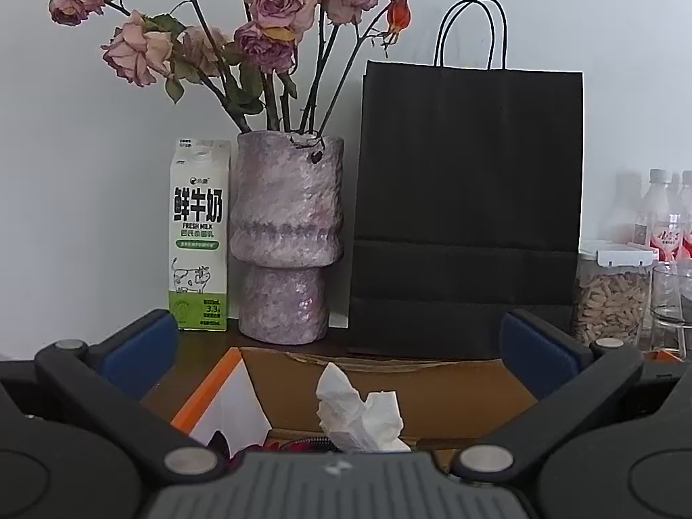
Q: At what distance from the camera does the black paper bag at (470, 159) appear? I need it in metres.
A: approx. 0.540 m
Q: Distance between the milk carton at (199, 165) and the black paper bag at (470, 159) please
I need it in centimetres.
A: approx. 31.1 cm
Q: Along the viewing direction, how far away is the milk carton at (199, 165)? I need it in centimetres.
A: approx. 58.2 cm
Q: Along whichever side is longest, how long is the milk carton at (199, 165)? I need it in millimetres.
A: approx. 231 mm
